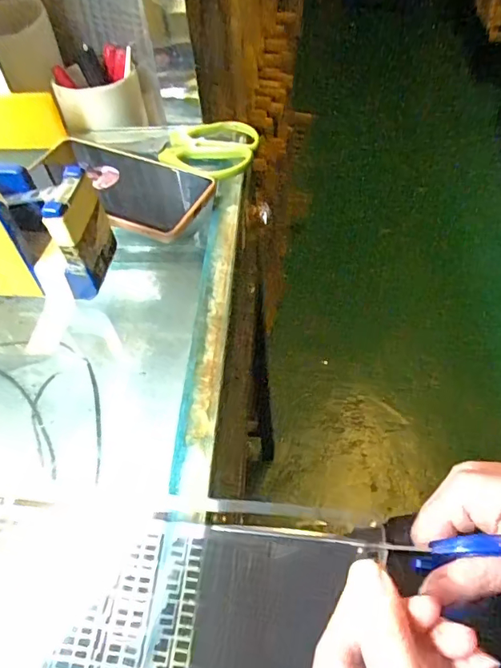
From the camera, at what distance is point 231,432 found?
990mm

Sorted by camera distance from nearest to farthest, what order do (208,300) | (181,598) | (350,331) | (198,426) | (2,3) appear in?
(181,598) < (198,426) < (208,300) < (2,3) < (350,331)

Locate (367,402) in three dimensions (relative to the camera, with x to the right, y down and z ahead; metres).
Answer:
(0.268, 0.157, 1.124)

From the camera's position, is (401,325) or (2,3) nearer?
(2,3)

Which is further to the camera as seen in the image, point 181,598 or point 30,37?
point 30,37

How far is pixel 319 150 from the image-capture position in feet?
3.723

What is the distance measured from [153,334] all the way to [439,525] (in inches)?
13.58

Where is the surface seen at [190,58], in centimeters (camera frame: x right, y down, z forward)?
(-5.2, -23.7, 42.2)

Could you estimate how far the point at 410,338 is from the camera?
3.928ft

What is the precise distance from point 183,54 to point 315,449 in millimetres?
814

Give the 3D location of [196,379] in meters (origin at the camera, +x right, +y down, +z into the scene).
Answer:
(-0.034, 0.028, 0.306)

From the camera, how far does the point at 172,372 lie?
1.642 feet

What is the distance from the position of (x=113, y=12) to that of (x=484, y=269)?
109.3 cm

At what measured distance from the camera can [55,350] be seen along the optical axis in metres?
0.513

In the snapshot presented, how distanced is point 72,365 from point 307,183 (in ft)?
2.668

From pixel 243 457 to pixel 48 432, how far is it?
56.7 centimetres

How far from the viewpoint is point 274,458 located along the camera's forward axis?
1.025 metres

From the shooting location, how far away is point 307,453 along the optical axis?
3.404 ft

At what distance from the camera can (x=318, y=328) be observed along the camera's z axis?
116.8 centimetres

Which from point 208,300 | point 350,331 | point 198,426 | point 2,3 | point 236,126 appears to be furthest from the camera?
point 350,331

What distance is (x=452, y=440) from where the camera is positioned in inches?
40.97

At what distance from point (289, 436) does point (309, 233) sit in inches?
19.87

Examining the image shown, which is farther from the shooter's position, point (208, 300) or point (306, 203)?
point (306, 203)
